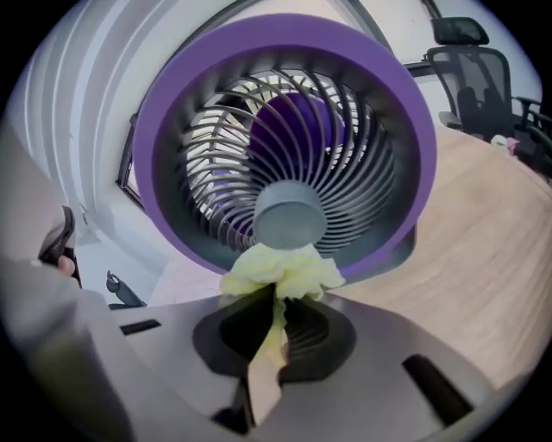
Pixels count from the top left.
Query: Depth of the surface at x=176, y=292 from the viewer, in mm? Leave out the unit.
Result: 354
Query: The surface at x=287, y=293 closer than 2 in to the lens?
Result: No
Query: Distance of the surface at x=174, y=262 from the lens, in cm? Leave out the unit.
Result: 61.2
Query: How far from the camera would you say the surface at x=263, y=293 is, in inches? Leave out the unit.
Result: 3.4
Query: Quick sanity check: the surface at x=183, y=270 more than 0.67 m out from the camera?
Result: No
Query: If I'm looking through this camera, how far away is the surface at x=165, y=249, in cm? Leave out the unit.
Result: 128.3
